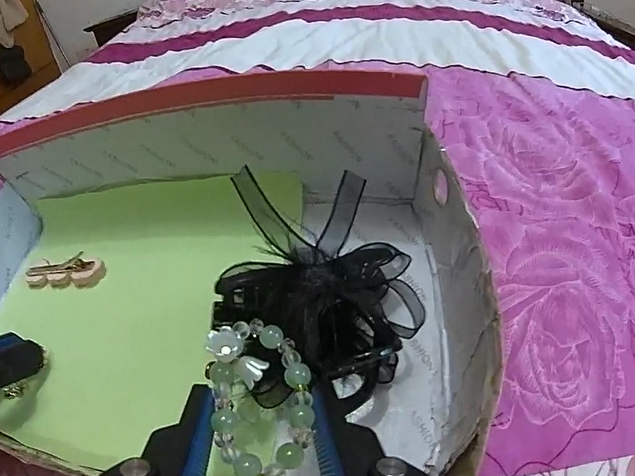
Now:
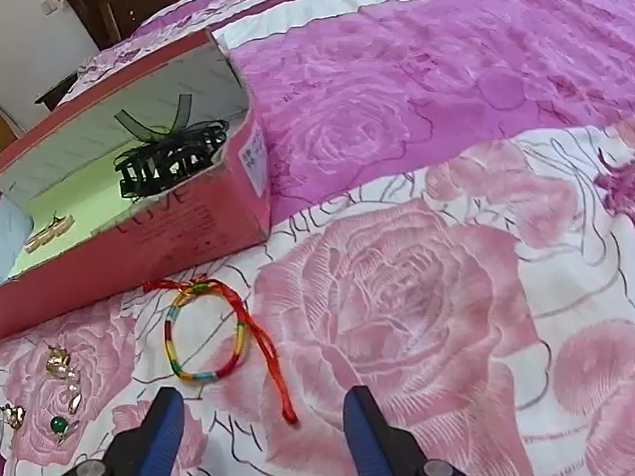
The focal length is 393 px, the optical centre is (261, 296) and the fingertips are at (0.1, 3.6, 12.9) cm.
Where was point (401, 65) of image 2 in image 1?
[609, 233]
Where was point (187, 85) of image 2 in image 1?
[343, 140]
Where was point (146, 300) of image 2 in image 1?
out of view
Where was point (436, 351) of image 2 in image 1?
out of view
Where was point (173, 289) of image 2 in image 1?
out of view
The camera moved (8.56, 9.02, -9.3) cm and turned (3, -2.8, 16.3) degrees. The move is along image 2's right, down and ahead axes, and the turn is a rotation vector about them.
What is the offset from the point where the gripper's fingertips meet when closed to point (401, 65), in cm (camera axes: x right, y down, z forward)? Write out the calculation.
In image 1: (609, 233)
Lens distortion: too large to triangulate
Depth by eye ≈ 24.5 cm
Right of the camera ≈ 10.6 cm
Down from the camera ≈ -17.5 cm
Offset = (right, down, depth) - fingertips = (10.6, -17.5, 24.5) - (0.1, 3.6, 12.9) = (10.5, -21.1, 11.6) cm
Is that point where the fingertips would close? no
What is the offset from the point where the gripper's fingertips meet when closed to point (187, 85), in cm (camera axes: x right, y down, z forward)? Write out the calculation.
In image 1: (343, 140)
Lens distortion: too large to triangulate
Depth by eye ≈ 27.4 cm
Right of the camera ≈ -5.9 cm
Down from the camera ≈ -16.7 cm
Offset = (right, down, depth) - fingertips = (-5.9, -16.7, 27.4) - (0.1, 3.6, 12.9) = (-6.0, -20.3, 14.5) cm
Is that point where the fingertips would close? no
